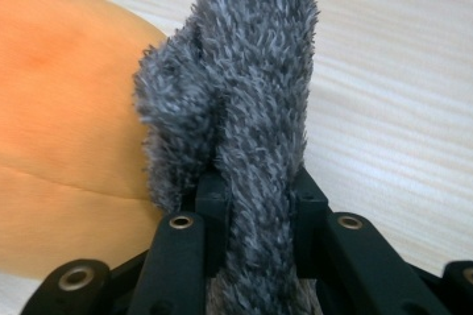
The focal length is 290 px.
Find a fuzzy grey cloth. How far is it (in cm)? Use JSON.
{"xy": [244, 99], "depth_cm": 8.0}
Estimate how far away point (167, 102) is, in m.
0.081
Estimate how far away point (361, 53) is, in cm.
21.0
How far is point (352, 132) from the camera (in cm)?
18.5
